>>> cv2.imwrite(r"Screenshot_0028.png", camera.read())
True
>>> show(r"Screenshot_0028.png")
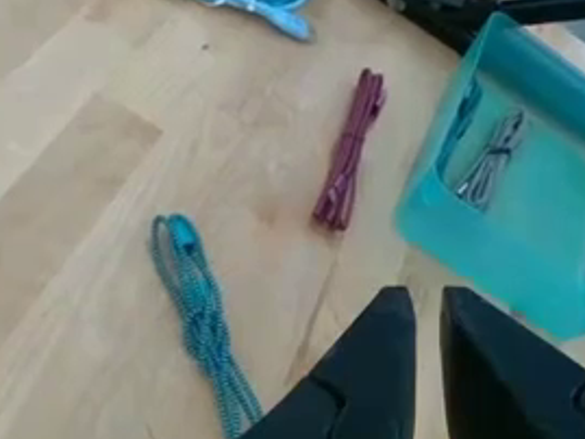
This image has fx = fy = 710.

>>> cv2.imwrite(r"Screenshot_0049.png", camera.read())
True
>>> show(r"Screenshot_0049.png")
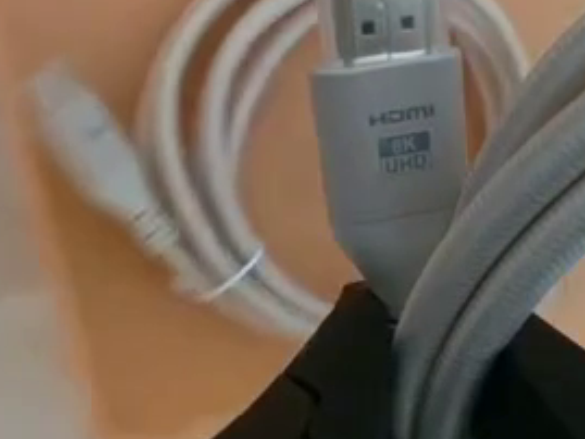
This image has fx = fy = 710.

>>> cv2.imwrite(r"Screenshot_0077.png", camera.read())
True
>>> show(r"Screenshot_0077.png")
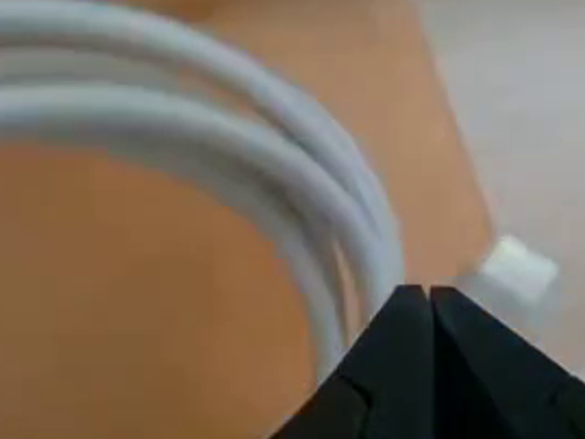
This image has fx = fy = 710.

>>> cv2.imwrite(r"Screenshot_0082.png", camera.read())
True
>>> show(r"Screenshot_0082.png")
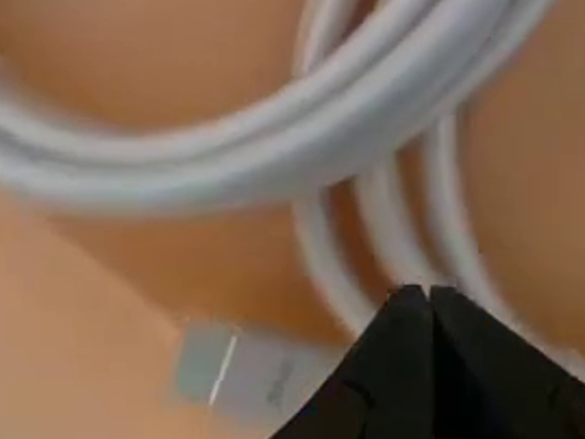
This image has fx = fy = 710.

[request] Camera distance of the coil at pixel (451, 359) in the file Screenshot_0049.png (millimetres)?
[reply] Depth: 83 mm.
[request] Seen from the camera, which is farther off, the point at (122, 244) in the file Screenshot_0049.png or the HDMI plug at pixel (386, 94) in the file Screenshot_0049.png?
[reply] The point at (122, 244) in the file Screenshot_0049.png lies farther out.
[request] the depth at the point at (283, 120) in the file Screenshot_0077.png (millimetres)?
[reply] Somewhere near 133 mm.
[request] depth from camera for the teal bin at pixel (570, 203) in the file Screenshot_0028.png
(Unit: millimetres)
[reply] 617 mm, roughly.
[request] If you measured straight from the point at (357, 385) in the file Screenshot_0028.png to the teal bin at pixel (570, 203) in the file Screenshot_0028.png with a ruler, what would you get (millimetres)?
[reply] Straight line: 598 mm.
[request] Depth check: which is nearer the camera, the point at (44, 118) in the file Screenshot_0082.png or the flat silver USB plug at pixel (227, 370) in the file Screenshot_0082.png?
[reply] Should be the point at (44, 118) in the file Screenshot_0082.png.
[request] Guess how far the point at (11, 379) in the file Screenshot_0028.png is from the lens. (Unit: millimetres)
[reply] The point at (11, 379) in the file Screenshot_0028.png sits about 353 mm away.
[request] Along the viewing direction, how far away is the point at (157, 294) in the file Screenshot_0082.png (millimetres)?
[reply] It's about 141 mm away.
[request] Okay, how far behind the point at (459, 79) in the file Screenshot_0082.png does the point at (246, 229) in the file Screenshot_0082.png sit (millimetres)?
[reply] The gap is 35 mm.
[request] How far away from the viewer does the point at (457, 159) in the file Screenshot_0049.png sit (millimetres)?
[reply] Roughly 98 mm from the viewpoint.
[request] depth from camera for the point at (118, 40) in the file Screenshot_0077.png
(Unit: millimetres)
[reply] Roughly 124 mm.
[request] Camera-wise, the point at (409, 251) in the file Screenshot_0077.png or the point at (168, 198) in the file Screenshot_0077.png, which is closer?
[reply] The point at (168, 198) in the file Screenshot_0077.png is closer.
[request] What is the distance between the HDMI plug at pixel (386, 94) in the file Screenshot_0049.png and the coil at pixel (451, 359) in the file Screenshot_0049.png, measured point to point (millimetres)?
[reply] Estimated: 37 mm.
